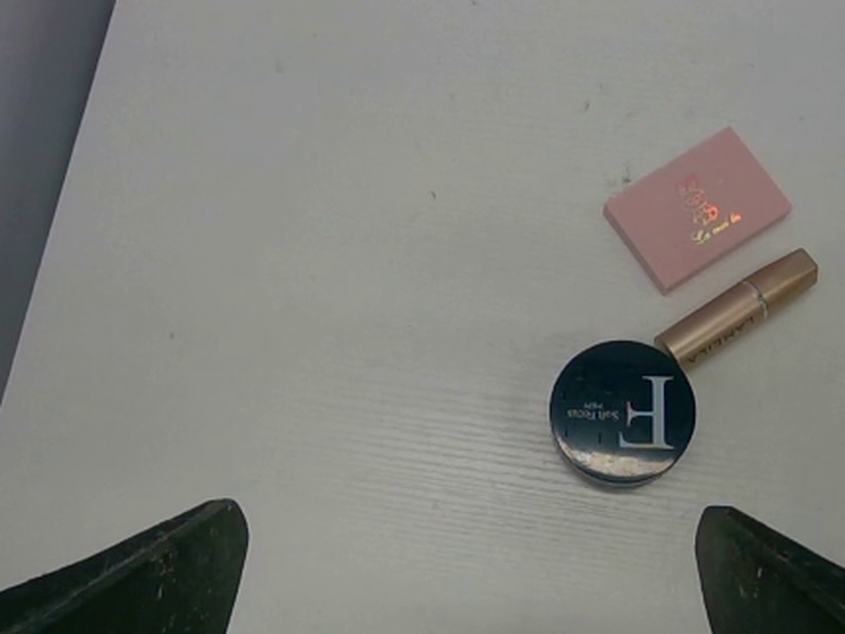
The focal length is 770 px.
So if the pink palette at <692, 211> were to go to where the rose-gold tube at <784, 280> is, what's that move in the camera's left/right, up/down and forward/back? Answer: 4 centimeters to the right, 4 centimeters down and 2 centimeters back
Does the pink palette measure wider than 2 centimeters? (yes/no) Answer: Yes
